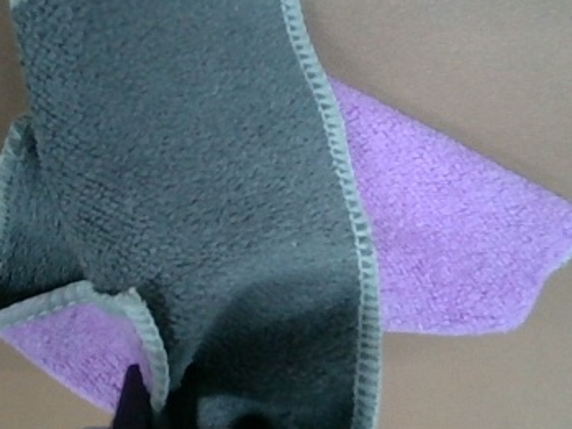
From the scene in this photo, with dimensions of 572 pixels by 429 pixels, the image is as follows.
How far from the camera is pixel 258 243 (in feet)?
0.474

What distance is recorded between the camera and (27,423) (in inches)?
8.03

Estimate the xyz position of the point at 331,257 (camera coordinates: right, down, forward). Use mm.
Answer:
(10, 10, 149)

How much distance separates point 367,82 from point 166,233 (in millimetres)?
67

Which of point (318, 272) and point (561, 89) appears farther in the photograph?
point (561, 89)

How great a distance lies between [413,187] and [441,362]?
0.238 feet

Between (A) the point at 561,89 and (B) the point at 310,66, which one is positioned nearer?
(B) the point at 310,66

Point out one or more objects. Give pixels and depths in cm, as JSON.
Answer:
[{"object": "towel", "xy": [187, 166], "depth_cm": 14.1}]

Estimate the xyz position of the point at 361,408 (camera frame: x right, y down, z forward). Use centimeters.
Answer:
(1.7, 4.4, 15.3)

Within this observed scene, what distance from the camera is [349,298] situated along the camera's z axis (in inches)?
5.95

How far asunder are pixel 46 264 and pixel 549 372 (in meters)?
0.170

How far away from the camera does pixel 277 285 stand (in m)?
0.147

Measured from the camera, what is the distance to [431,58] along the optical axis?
6.55 inches

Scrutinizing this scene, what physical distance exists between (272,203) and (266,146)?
0.043ft

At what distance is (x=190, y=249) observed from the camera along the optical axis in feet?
0.465

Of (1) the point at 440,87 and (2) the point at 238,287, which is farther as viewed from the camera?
(1) the point at 440,87

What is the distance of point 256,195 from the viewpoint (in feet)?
0.474

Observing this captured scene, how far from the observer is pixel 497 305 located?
195 mm
